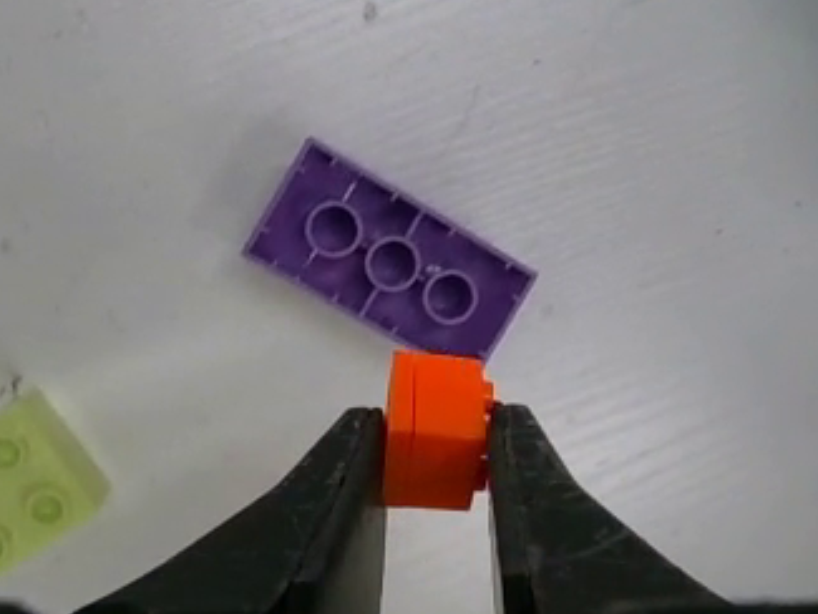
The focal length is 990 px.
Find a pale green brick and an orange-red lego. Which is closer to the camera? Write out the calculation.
Pale green brick: pixel (16, 481), depth: about 22.5 cm
Orange-red lego: pixel (441, 393), depth: about 13.3 cm
Comparison: 13.3 < 22.5
Closer to the camera: orange-red lego
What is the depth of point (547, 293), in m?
0.263
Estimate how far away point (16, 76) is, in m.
0.230
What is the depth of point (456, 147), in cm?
25.3
